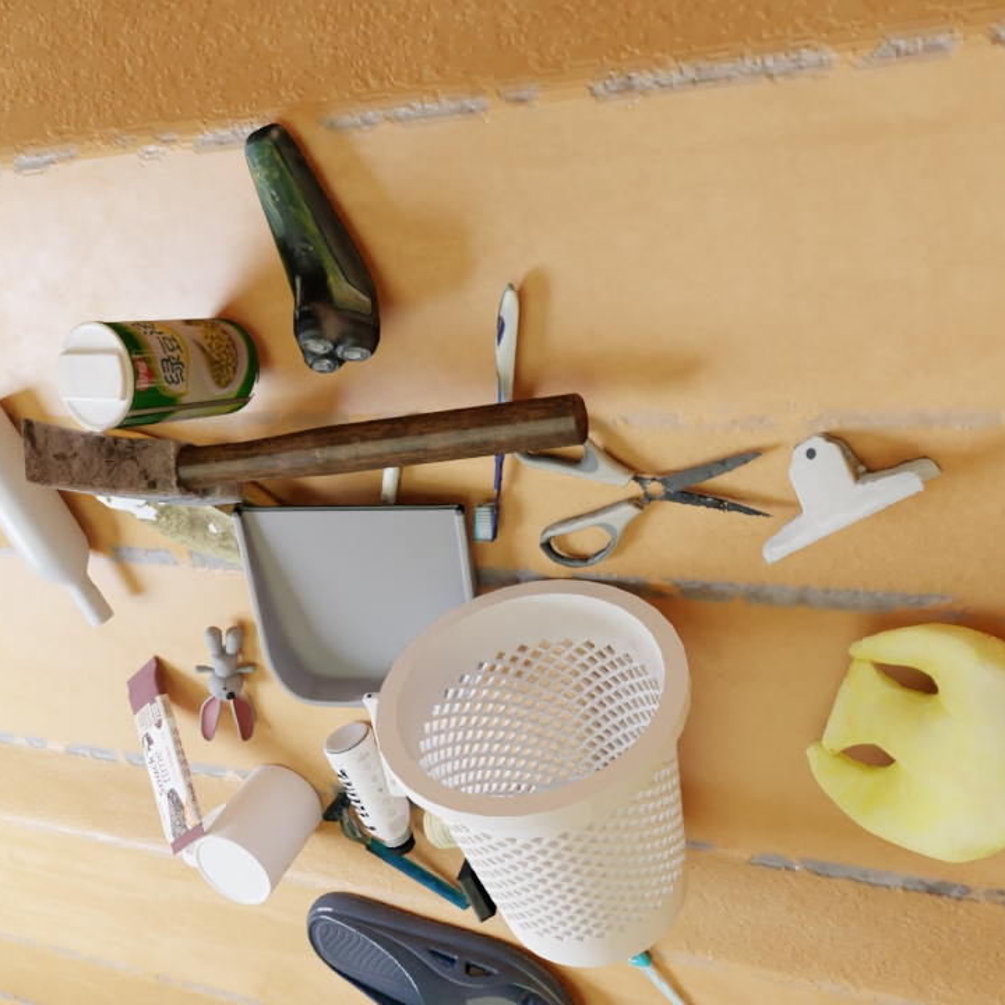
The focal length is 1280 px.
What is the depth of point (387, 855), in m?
1.059
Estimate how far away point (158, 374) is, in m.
0.791
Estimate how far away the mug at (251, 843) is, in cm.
108.8
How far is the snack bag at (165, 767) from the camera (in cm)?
107.8
